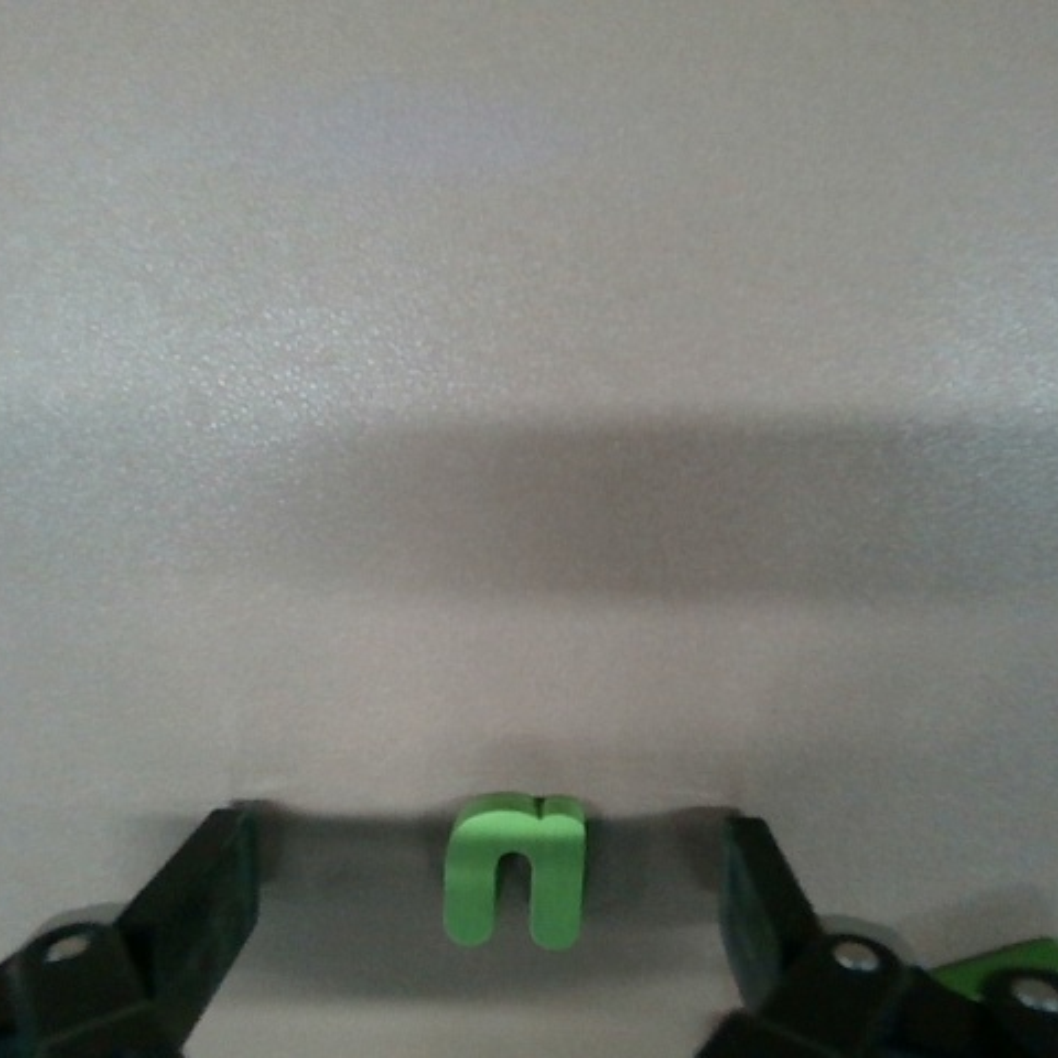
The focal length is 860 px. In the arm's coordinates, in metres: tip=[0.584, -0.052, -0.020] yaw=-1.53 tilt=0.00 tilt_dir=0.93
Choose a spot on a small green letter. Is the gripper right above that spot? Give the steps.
Small green letter: at (499, 825)
Going straight down, the gripper lands at: (488, 861)
Gap right in the picture ≈ 0.004 m
Gap up in the picture ≈ 0.017 m
Picture right, in the arm's axes = (cos(yaw), sin(yaw)) = (cos(-1.53), sin(-1.53)) = (0.041, -0.999)
Picture up, in the arm's axes = (-sin(yaw), cos(yaw)) = (0.999, 0.041)
Move = gap right × picture right + gap up × picture up = 0.004 × (0.041, -0.999) + 0.017 × (0.999, 0.041) = (0.017, -0.003) m
Target = tip + move = (0.584, -0.052) + (0.017, -0.003) = (0.601, -0.055) m
Length of the move = √(0.017² + (-0.003)²) = 0.017 m
Lined up (within 0.02 m)? 0.017 < 0.02, so yes
